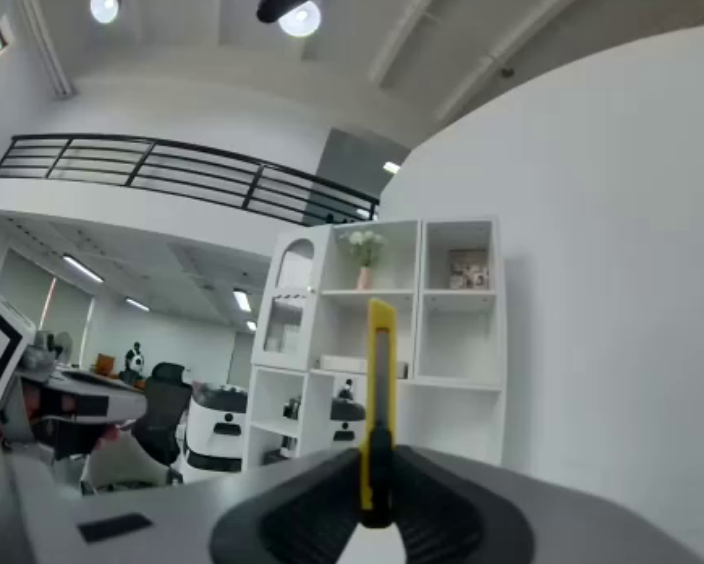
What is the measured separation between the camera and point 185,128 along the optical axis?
9.683 ft

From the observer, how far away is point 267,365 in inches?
37.92

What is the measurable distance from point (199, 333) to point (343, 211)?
5.68 metres

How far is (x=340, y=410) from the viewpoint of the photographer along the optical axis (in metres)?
1.58

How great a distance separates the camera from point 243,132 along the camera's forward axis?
3228 millimetres

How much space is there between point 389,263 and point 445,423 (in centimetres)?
85.8

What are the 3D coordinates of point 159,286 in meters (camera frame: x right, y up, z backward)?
(-3.544, 0.038, -3.994)

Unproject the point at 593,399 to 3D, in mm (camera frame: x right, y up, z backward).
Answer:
(714, -324, -467)

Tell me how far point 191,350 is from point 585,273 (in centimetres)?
781.7

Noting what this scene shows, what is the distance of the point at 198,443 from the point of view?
1.17m

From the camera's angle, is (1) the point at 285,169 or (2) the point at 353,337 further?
(1) the point at 285,169

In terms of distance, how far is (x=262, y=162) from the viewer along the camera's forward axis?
2.99 metres

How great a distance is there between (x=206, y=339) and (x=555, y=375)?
759.7 cm

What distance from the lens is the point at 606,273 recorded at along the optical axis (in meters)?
0.55

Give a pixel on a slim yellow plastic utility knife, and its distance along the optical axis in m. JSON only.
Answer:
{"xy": [381, 384], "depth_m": 0.103}

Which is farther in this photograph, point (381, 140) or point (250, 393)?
point (381, 140)

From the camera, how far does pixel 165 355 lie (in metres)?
5.76
